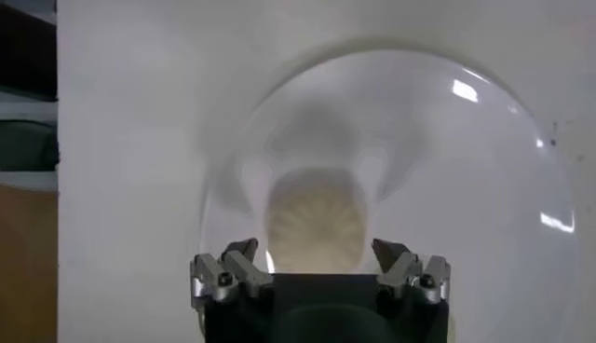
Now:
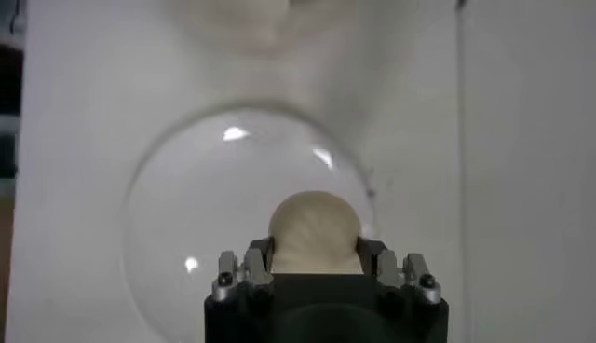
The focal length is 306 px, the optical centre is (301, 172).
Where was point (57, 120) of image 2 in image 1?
[102, 88]
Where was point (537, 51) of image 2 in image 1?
out of view
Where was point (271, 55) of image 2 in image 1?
out of view
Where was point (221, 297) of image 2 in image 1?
on the gripper
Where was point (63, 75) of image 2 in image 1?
[107, 23]
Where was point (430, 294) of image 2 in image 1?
on the gripper
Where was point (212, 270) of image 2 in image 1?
hidden
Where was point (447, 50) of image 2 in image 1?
out of view
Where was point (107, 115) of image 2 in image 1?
[169, 76]
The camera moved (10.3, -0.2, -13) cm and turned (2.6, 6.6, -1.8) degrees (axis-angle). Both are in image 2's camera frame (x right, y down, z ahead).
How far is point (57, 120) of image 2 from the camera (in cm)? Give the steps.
In image 1: (102, 88)
Lens distortion: small
Without the rotation = (102, 88) rotated by (-2.6, -6.6, 1.8) degrees = (53, 89)
Parallax in y = 89 - 120 = -31 px
Pixels from centre = 89 - 172 = -83 px
Depth = (focal length * move down - pixels from centre * move ahead) / parallax = (306 * (-0.2) - (-83) * (-13)) / (-31) = (-61.2 - 1079) / (-31) = -1140.2 / (-31) = 36.8 cm
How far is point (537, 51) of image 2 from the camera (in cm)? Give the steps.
In image 1: out of view, so can't triangulate
Estimated depth: about 49.0 cm
